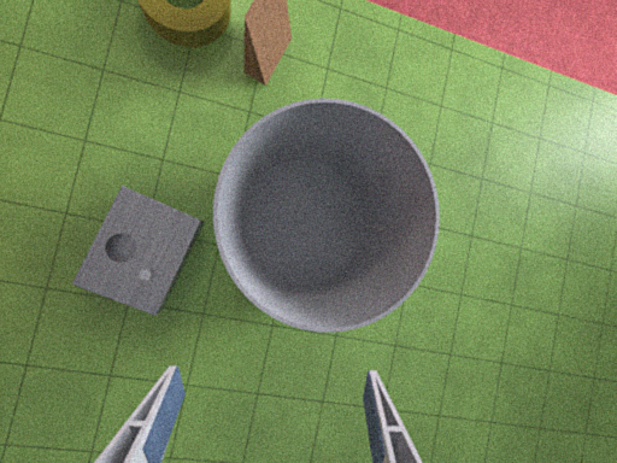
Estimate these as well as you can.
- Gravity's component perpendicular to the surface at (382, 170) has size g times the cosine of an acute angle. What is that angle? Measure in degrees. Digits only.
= 83
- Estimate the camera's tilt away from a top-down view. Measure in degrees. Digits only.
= 11
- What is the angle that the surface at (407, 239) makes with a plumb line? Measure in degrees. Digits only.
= 6
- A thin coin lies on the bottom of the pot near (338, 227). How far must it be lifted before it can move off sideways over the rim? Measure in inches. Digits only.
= 3.4
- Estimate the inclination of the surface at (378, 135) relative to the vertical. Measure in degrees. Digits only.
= 5
